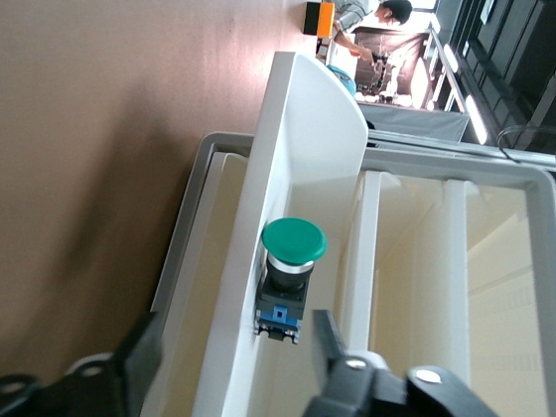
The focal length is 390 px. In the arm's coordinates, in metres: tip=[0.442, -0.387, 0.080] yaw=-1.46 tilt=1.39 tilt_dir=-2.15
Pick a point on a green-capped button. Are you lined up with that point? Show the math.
Green-capped button: pixel (293, 240)
Where the gripper would land, going straight down: (54, 289)
Gap right in the picture ≈ 0.043 m
Gap up in the picture ≈ 0.011 m
Picture right, in the arm's axes = (cos(yaw), sin(yaw)) = (cos(-1.46), sin(-1.46)) = (0.111, -0.994)
Picture up, in the arm's axes = (-sin(yaw), cos(yaw)) = (0.994, 0.111)
Move = gap right · picture right + gap up · picture up = 0.043 · (0.111, -0.994) + 0.011 · (0.994, 0.111) = (0.016, -0.042) m
Goal = tip + move = (0.442, -0.387) + (0.016, -0.042) = (0.458, -0.429) m
Length of the move = √(0.016² + (-0.042)²) = 0.045 m
Lined up (within 0.02 m)? 0.045 ≥ 0.02, so no
